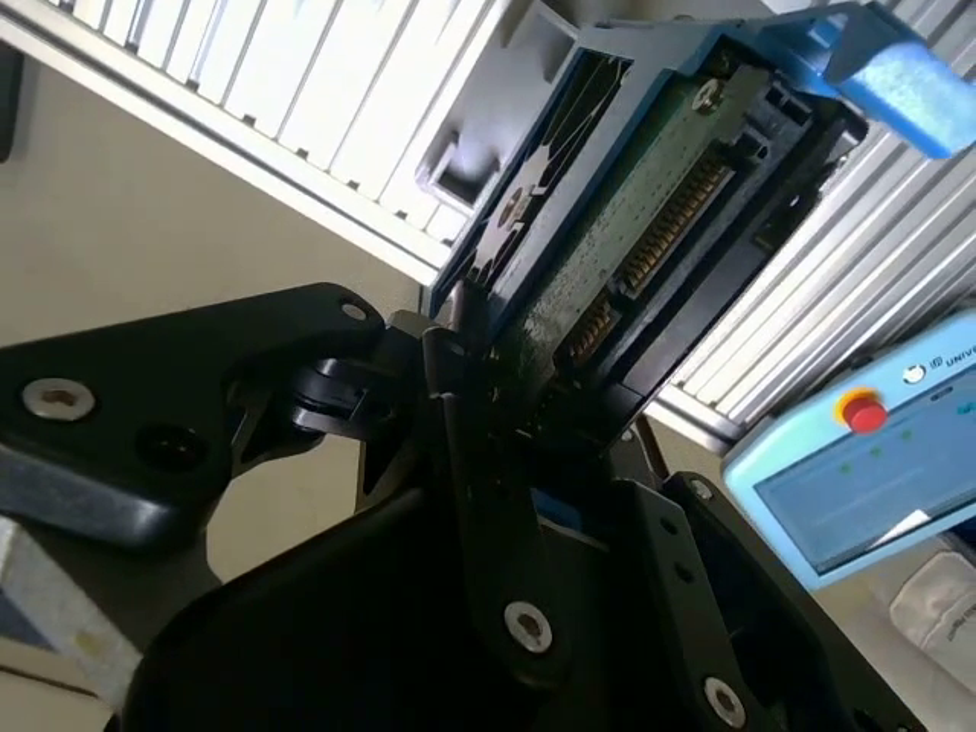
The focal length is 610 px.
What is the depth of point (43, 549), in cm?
6.1
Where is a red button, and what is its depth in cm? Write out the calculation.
Position in the image: (865, 415)
Edges: (850, 401), (877, 428)
Apparent size = √((877 - 850)² + (428 - 401)²) = 38 px
Real size ≈ 2.9 cm
Distance = focal length · real size / apparent size = 610 · 2.9 / 38 = 46.6 cm
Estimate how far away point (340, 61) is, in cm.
39.7
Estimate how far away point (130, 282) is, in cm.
138.2
